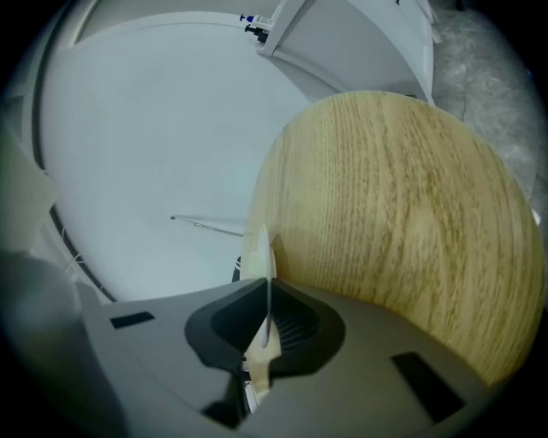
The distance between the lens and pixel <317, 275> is 0.092 meters.
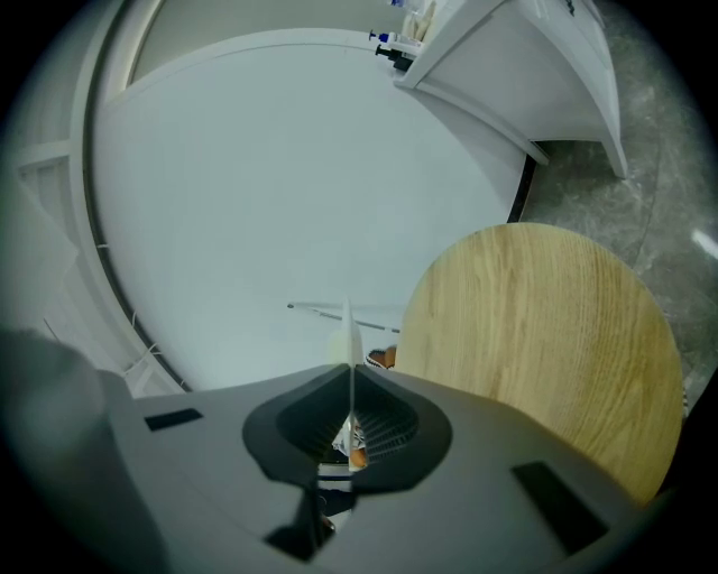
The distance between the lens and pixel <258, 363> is 1.102 meters.
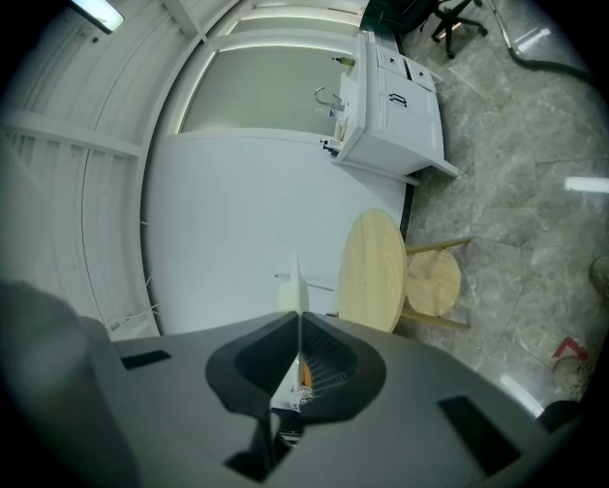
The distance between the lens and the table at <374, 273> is 0.471 meters.
